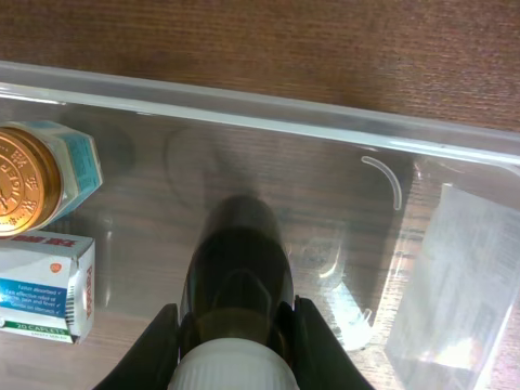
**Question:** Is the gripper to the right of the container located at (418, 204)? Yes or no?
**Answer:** no

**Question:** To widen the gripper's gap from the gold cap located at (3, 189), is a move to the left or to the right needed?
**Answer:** right

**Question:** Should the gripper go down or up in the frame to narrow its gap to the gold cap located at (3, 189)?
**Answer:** up

